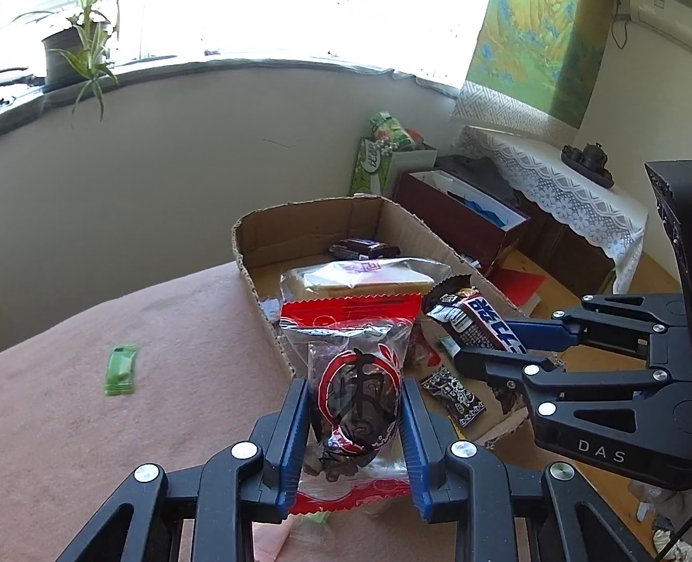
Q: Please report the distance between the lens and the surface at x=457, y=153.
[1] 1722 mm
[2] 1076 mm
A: 2
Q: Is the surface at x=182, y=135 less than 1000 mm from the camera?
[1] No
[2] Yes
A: 2
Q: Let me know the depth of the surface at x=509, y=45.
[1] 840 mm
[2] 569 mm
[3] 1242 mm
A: 1
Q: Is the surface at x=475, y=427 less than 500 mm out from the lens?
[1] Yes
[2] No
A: 1
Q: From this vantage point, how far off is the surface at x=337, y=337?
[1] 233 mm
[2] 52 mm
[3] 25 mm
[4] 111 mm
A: 4
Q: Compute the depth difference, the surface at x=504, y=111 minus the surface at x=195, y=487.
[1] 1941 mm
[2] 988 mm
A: 2
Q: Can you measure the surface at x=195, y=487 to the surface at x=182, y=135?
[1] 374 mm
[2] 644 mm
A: 2
